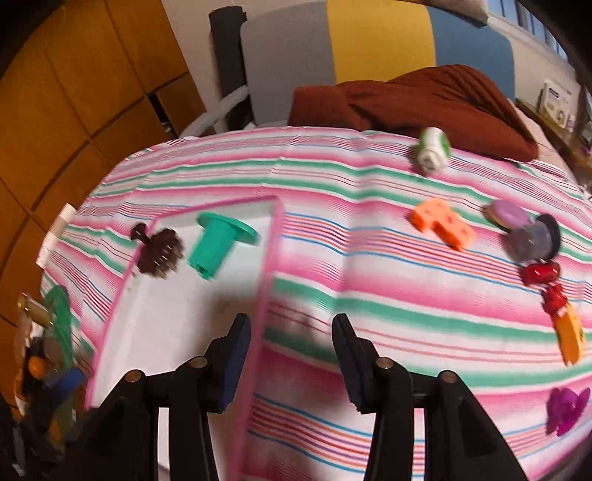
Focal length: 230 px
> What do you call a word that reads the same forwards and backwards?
A palindrome.
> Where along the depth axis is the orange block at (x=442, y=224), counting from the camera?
0.188 m
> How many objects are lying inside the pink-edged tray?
Two objects.
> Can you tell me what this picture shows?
Black gripper jaws reach over a striped cloth with a pink-rimmed white tray and several small colourful objects, with a chair and a brown blanket behind.
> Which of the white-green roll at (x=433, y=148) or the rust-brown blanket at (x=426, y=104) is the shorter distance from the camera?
the white-green roll
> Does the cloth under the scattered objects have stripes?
Yes, it does.
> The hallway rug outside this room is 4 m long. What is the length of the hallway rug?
The hallway rug is 4 m long.
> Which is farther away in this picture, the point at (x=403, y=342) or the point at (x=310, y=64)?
the point at (x=310, y=64)
